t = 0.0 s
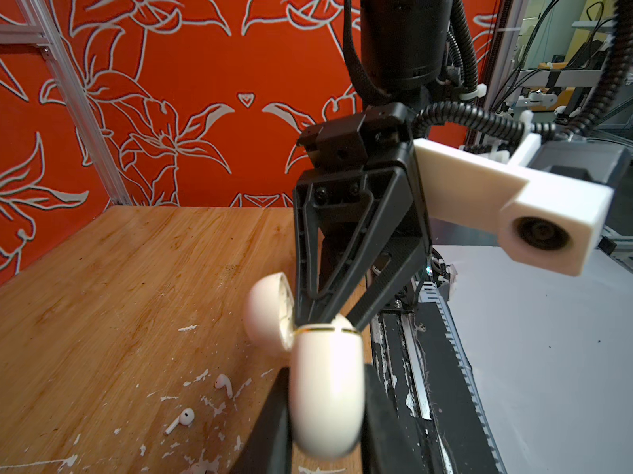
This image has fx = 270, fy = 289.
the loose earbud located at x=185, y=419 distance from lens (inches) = 13
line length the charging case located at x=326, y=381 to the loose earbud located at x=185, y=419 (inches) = 14
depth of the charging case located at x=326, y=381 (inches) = 3
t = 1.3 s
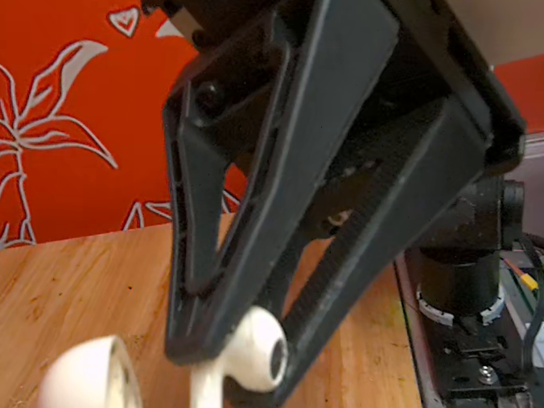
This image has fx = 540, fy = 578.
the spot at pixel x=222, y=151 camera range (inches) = 6
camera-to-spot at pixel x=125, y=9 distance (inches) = 28
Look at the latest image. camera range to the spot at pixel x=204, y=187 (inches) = 5
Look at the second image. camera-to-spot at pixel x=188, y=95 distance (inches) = 6
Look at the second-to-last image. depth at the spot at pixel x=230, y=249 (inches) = 24
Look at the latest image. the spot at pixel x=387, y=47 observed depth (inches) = 5
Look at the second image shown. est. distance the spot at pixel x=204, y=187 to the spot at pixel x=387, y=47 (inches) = 2
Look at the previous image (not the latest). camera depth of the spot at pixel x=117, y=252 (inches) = 24
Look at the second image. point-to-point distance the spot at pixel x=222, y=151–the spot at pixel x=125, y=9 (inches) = 25
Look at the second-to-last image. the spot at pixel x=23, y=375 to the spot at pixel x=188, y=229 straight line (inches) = 14
